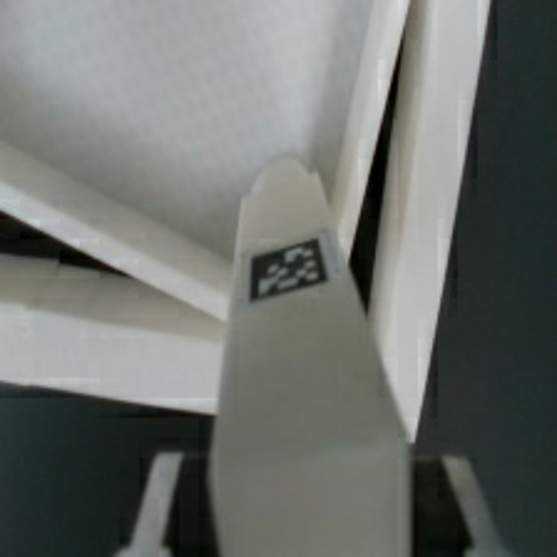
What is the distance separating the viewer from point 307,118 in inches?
6.97

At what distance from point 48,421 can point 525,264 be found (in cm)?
24.8

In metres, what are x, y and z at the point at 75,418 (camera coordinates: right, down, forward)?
(-0.108, 0.042, 0.206)

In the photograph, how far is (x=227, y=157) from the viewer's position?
179mm

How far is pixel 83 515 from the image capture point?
218 mm

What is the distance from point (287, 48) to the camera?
171mm

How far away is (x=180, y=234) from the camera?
0.185m

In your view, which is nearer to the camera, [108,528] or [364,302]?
[364,302]

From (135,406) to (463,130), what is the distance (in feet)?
0.561

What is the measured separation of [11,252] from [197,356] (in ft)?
0.319

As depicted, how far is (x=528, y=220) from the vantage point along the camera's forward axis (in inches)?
7.56

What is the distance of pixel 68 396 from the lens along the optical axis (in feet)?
0.665

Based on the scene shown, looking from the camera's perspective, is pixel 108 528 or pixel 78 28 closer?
pixel 78 28

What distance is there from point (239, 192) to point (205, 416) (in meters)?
0.072

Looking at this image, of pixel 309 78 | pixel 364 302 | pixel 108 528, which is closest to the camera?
pixel 309 78

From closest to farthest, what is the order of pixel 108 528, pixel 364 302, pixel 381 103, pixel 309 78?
1. pixel 381 103
2. pixel 309 78
3. pixel 364 302
4. pixel 108 528

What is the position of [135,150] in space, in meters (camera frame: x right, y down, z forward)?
(-0.066, -0.031, 0.177)

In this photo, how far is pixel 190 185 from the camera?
0.181 m

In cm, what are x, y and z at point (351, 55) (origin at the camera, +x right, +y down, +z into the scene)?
(3.0, -5.4, 17.3)

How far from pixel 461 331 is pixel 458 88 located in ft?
0.268

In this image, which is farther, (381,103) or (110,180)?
(110,180)

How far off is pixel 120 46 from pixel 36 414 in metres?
0.118

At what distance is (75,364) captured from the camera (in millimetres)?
166
